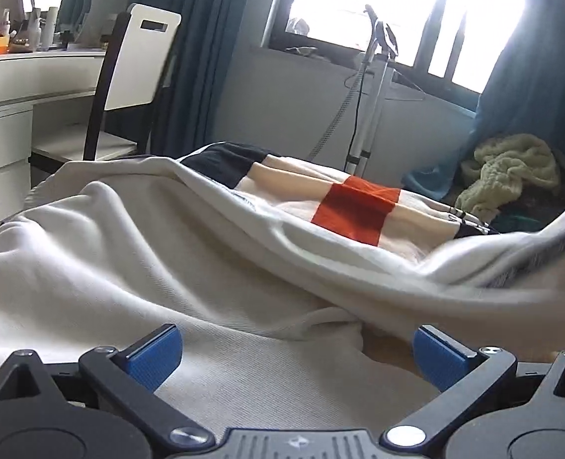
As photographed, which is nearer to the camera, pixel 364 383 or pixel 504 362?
pixel 504 362

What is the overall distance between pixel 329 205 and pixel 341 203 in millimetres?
22

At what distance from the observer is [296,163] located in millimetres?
688

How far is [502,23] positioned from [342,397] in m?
2.02

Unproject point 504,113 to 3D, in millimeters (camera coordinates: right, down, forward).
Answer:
(1010, -543, 1428)

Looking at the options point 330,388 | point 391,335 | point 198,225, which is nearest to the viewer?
point 330,388

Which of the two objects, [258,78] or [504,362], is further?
[258,78]

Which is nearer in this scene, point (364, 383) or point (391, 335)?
point (364, 383)

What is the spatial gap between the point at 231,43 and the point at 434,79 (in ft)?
3.41

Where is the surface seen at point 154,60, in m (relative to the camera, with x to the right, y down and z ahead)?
(-0.496, -0.650, 1.265)

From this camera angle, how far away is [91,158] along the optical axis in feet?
3.90

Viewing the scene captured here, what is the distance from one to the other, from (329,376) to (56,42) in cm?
175.7

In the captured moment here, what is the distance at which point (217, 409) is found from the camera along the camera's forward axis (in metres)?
0.20

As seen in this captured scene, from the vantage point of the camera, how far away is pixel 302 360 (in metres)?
0.24

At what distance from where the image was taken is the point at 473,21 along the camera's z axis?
151.1 centimetres

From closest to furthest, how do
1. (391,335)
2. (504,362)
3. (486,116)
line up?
(504,362), (391,335), (486,116)

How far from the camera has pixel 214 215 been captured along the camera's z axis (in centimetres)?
33.1

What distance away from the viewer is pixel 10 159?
0.93 m

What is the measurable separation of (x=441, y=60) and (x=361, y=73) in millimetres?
561

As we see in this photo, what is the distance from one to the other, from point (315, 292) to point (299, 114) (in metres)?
1.64

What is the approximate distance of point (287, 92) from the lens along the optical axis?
70.59 inches

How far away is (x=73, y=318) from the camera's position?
0.692ft

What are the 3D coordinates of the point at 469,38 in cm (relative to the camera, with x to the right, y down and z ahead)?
(94.5, -99.8, 155.4)
